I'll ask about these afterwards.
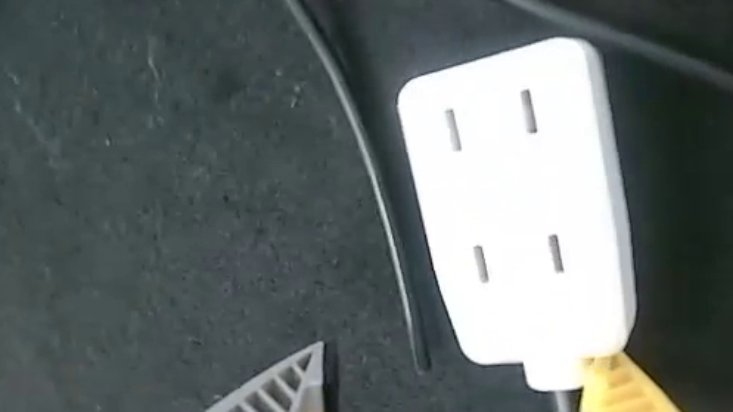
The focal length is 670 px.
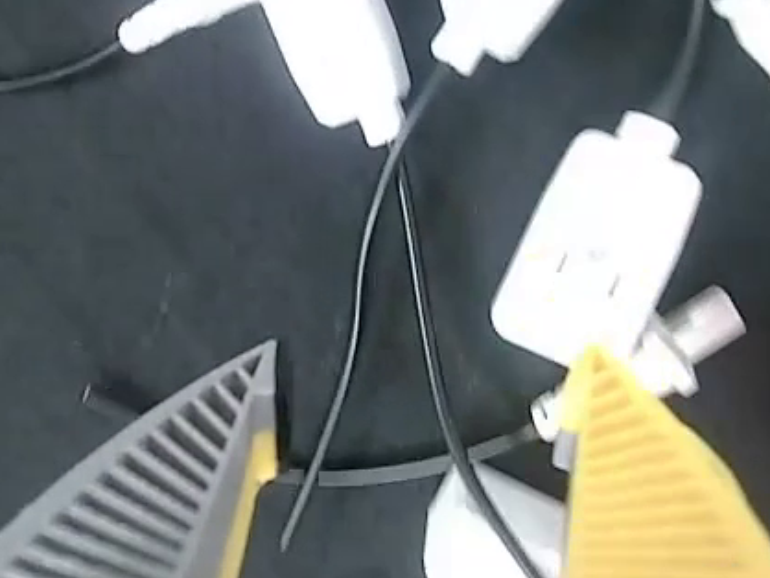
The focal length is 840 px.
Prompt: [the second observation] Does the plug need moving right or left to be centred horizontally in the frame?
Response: left

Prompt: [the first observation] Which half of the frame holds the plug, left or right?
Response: right

